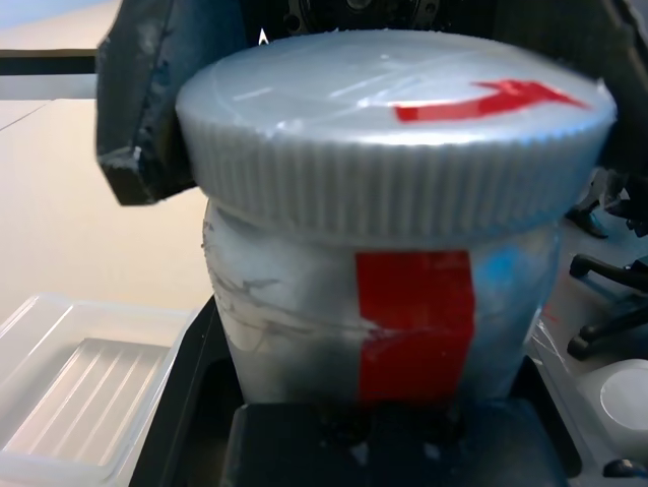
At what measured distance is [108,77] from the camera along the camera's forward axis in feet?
0.204

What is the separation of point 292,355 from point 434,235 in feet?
0.101

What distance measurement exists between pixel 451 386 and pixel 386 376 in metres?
0.012

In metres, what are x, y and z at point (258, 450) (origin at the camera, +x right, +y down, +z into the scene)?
(-0.010, 0.031, 0.058)

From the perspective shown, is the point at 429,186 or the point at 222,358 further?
the point at 222,358

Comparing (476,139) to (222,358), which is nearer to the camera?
(476,139)

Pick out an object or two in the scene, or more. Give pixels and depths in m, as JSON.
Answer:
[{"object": "silver-grey red-labelled bottle", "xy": [390, 315], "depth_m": 0.059}]

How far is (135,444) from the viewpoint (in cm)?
19.7

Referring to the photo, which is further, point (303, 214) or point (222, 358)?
point (222, 358)

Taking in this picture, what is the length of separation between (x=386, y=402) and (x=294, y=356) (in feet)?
0.057

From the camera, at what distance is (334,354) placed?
63mm

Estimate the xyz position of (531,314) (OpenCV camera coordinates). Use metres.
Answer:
(0.035, 0.012, 0.067)

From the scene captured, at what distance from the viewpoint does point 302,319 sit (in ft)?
0.202

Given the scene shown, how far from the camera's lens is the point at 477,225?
0.053 metres

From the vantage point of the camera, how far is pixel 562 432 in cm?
7.0

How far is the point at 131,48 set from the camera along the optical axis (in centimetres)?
6.3

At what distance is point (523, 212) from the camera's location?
53 mm
